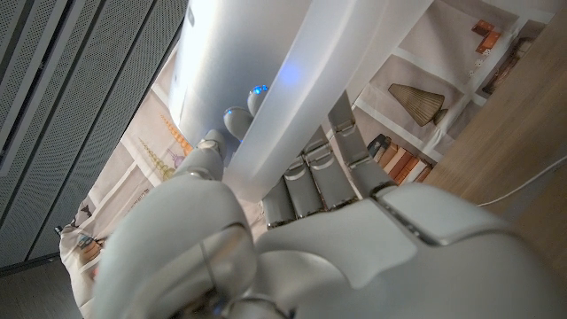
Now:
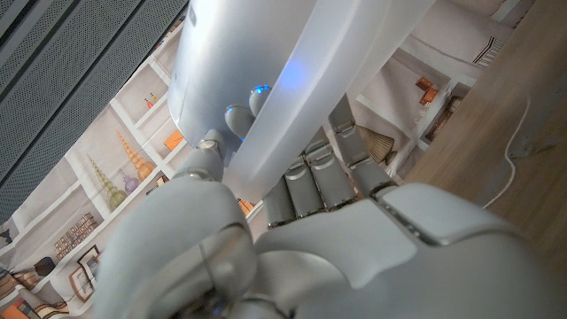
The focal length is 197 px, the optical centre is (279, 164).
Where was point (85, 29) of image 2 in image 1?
[117, 20]
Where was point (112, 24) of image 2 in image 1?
[139, 11]
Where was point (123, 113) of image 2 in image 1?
[164, 97]
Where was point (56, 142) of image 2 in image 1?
[106, 131]
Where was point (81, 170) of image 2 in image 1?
[135, 152]
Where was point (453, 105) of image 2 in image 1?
[520, 49]
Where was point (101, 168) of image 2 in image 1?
[152, 149]
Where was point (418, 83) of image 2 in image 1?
[475, 28]
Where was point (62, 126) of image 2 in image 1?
[109, 116]
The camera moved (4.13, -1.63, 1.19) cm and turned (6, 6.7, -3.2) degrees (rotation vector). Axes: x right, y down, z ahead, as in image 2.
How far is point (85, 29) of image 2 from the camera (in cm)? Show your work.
Same point in image 1: (117, 20)
Lens distortion: small, but non-square pixels can throw off triangulation
Depth by eye ≈ 101.9 cm
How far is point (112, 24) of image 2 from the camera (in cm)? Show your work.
Same point in image 1: (139, 11)
Lens distortion: small, but non-square pixels can throw off triangulation
Depth by eye ≈ 108.8 cm
